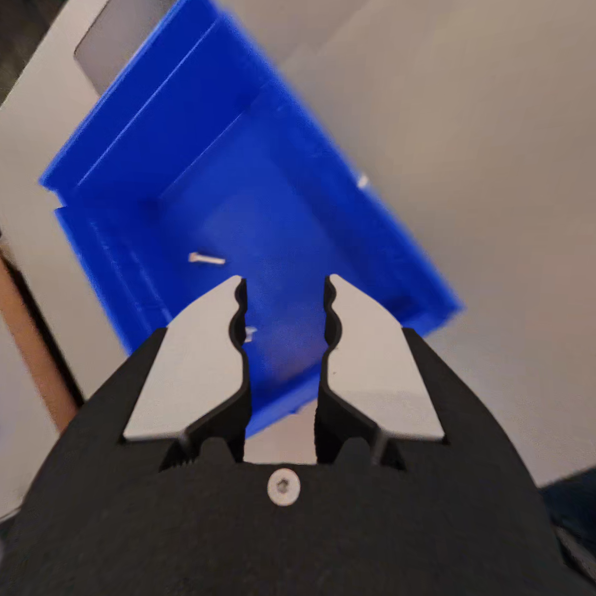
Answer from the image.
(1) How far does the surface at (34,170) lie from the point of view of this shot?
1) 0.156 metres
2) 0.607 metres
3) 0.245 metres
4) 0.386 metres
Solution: 4
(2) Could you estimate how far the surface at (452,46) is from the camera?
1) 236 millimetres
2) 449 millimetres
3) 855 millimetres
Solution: 1
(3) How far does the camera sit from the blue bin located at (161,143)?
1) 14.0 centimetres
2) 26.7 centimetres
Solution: 2
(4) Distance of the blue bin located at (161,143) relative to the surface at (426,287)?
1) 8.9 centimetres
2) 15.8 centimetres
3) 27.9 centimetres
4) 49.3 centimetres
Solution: 3
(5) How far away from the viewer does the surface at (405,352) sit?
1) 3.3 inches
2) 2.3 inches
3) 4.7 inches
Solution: 1
